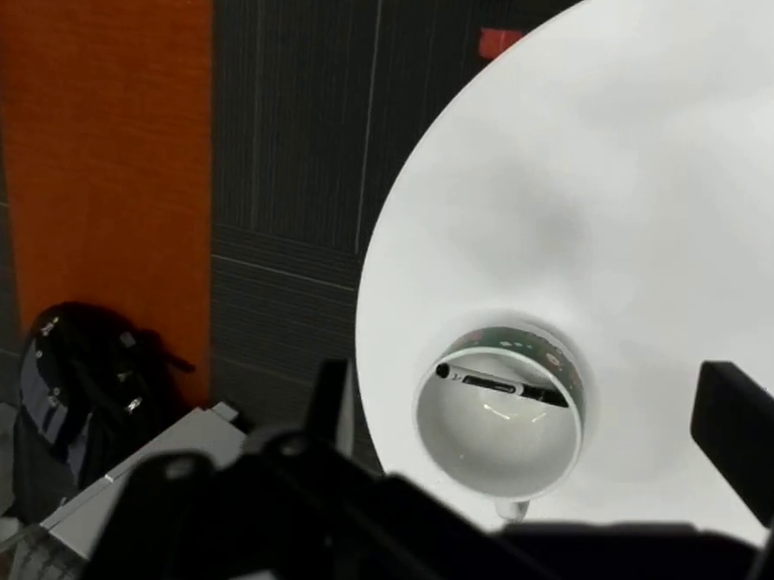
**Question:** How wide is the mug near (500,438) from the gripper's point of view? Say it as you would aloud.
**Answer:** four inches

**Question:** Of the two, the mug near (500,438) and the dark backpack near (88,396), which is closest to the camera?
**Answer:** the mug

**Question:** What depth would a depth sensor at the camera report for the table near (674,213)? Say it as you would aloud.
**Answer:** seventeen inches

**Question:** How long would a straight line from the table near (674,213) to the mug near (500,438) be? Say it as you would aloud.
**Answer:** eight inches

